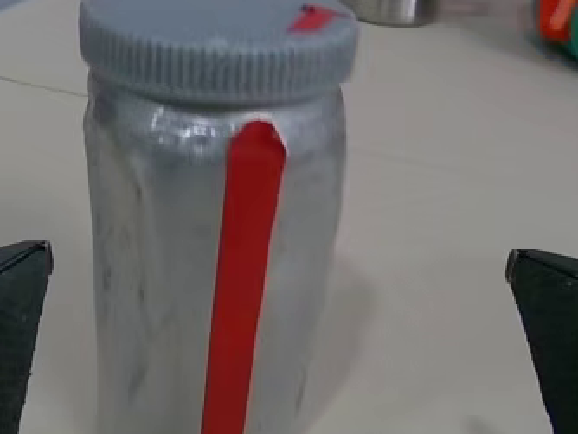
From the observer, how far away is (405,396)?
0.176m

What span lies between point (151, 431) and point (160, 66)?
0.258 feet

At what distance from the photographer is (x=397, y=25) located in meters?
0.485

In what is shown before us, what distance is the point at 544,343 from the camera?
96 millimetres

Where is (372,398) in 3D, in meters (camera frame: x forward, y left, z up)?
(0.174, -0.021, -0.046)

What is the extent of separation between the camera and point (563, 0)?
44.7 centimetres

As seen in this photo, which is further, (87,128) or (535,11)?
(535,11)

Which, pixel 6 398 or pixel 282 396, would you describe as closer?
pixel 6 398

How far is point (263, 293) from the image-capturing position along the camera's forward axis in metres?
0.119

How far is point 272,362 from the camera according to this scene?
134 millimetres

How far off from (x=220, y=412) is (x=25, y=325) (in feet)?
0.184

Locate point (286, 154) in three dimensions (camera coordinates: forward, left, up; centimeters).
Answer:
(10.8, 0.1, 1.0)

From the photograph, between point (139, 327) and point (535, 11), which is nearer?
point (139, 327)

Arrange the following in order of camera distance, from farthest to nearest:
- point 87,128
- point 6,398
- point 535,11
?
point 535,11 > point 87,128 > point 6,398

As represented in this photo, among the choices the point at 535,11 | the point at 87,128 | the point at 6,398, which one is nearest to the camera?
the point at 6,398

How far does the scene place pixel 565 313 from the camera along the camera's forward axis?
0.091 meters

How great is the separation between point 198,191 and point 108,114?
19 mm

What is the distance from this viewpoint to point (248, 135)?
0.105 m

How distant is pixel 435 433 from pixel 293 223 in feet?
0.265

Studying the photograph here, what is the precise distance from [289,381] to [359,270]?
3.16 inches

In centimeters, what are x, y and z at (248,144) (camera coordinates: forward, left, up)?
(10.5, 0.6, 1.1)

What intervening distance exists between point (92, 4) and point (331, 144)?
0.046 m

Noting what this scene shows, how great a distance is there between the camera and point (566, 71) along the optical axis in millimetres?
423
